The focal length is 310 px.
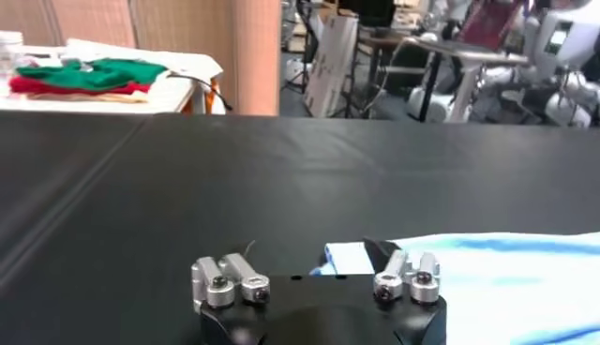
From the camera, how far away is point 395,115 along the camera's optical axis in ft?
10.354

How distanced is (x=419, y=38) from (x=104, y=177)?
1940mm

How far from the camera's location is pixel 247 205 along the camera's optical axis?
33.9cm

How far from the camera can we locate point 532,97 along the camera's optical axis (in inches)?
72.78

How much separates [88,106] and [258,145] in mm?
340

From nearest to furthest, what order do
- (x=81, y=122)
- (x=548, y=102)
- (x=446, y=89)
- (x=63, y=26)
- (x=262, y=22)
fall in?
(x=81, y=122) → (x=262, y=22) → (x=63, y=26) → (x=548, y=102) → (x=446, y=89)

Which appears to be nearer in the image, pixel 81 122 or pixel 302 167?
pixel 302 167

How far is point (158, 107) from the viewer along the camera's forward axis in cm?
58.6

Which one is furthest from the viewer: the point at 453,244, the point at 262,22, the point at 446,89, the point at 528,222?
the point at 446,89

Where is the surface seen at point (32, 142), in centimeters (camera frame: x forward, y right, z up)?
(42.4, -37.3, 4.3)

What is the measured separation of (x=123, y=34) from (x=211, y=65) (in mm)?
791

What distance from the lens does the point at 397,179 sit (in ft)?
1.342

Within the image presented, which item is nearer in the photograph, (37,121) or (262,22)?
(37,121)

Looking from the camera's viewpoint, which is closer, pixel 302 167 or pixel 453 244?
pixel 453 244

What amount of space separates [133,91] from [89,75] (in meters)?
0.096

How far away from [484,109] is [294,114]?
2059 mm

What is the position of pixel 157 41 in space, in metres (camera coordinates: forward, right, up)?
(1.525, -0.716, 0.655)

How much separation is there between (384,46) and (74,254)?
2.206 metres

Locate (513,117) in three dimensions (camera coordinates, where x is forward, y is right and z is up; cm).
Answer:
(293.7, 204.9, 53.5)

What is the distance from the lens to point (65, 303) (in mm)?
223

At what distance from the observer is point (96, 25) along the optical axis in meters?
1.502

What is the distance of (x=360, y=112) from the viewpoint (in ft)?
7.925

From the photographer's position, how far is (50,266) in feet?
0.819
